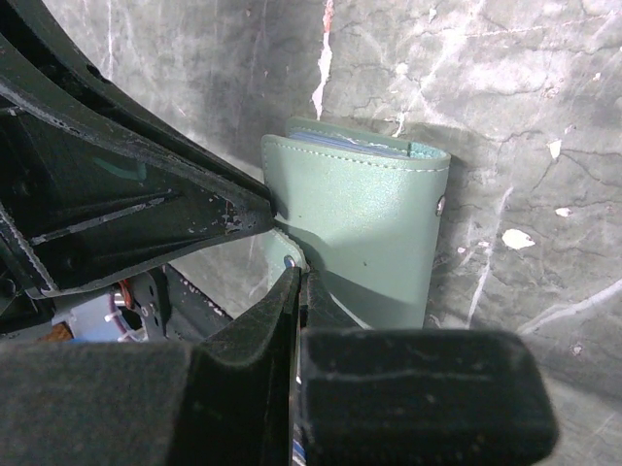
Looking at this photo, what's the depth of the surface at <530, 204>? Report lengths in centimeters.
11.1 cm.
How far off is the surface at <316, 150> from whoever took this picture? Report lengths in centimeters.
12.9 cm.
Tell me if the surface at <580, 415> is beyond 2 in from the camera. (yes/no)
Yes.
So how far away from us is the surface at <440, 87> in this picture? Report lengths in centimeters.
11.7 cm.
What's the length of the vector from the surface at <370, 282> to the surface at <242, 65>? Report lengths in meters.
0.113 m.
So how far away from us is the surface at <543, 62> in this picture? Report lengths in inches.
3.8 in.
